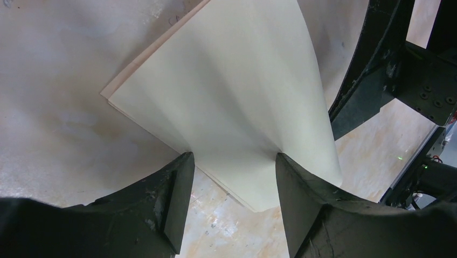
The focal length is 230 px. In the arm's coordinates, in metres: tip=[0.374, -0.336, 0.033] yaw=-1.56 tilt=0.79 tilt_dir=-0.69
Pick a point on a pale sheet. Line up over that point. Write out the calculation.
Pale sheet: pixel (222, 94)
Where the gripper would land: (225, 154)
Offset right in the image ≈ -0.006 m
Offset up in the image ≈ 0.041 m
Image right, in the arm's axes = (cos(yaw), sin(yaw)) = (cos(-1.56), sin(-1.56)) = (0.011, -1.000)
Image up, in the arm's axes = (-sin(yaw), cos(yaw)) = (1.000, 0.011)
Move = offset right · image right + offset up · image up = -0.006 · (0.011, -1.000) + 0.041 · (1.000, 0.011) = (0.041, 0.006) m
Target = tip + move = (0.374, -0.336) + (0.041, 0.006) = (0.415, -0.330) m
Length of the move = √(0.041² + 0.006²) = 0.041 m
Lined up before the move (within 0.02 m)? 0.041 ≥ 0.02, so no
